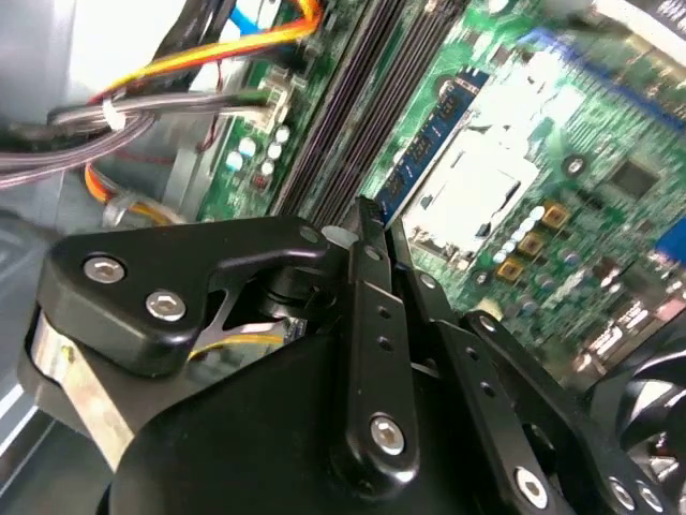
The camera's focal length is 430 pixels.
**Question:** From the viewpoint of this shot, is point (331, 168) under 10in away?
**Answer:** yes

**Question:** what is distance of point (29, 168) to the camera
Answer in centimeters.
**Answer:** I'd say 15.4cm.

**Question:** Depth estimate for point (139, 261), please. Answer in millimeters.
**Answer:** It's roughly 79mm from the lens.

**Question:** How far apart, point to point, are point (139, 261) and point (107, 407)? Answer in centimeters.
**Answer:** roughly 2.6cm

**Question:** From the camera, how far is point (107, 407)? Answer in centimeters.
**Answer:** Looks like 6.6cm.

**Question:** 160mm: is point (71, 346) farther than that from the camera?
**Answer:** no

